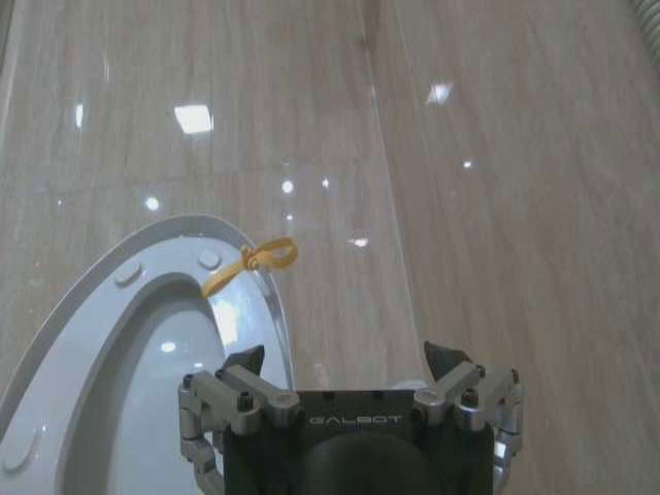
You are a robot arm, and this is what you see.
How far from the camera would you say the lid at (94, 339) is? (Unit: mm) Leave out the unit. 498
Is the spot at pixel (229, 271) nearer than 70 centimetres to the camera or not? Yes
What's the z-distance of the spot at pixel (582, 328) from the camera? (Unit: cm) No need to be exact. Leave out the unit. 29
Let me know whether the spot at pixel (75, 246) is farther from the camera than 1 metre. No
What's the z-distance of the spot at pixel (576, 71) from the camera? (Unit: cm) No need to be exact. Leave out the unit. 27
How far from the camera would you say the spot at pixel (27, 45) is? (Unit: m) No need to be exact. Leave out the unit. 0.90
